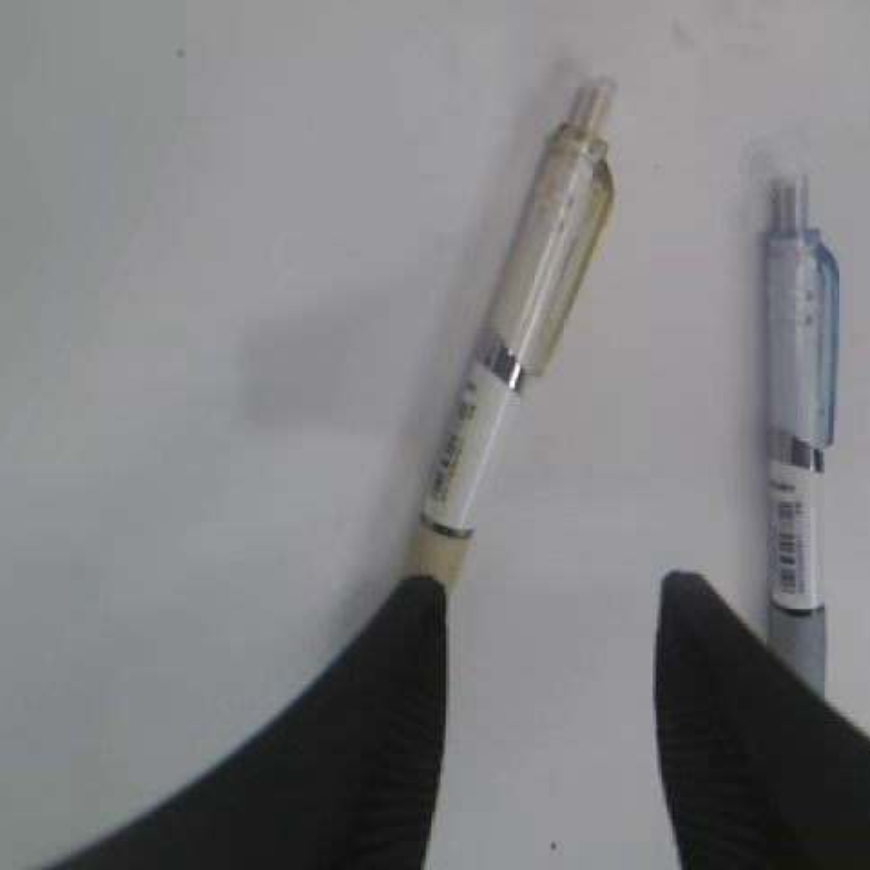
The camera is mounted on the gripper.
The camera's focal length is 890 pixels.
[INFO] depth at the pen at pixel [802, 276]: 19 cm
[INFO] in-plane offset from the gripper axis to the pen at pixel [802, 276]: 5 cm to the right / 3 cm up
